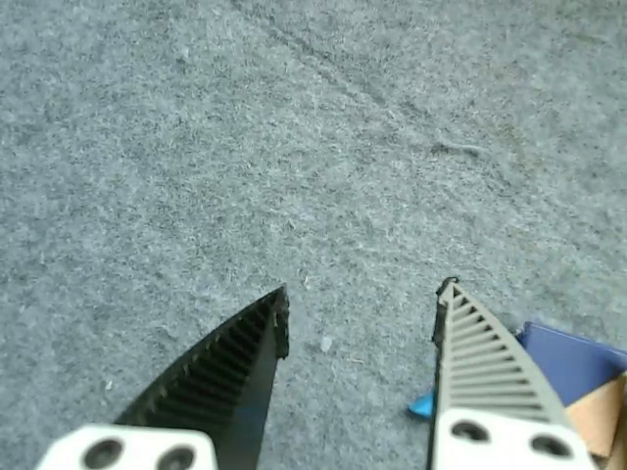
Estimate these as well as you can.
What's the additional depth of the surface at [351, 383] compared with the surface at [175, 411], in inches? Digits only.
3.5
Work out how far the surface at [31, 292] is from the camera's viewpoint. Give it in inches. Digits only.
6.7
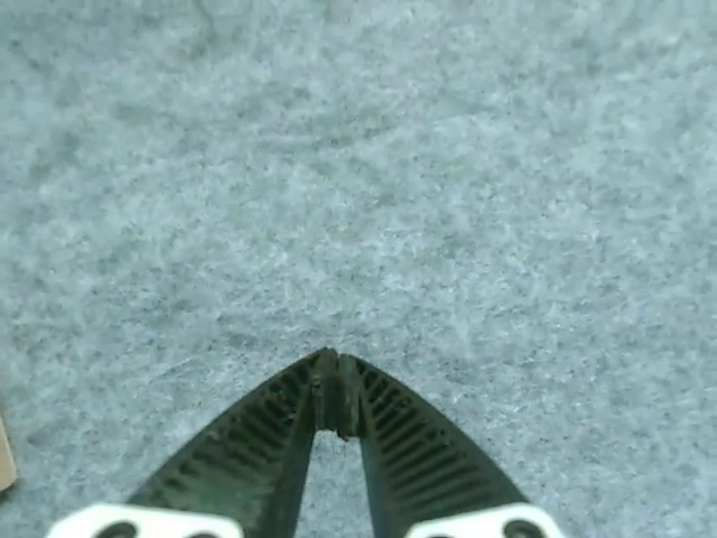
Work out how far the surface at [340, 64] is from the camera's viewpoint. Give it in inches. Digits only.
6.1
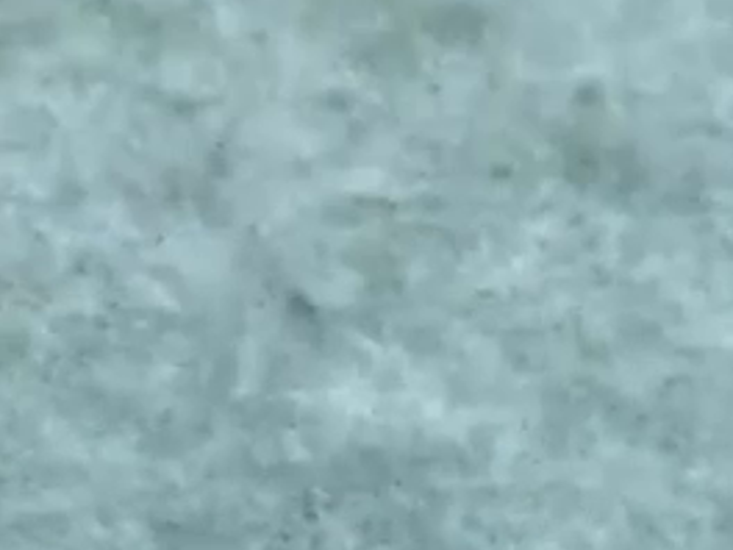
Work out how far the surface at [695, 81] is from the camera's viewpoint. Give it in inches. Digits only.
5.1
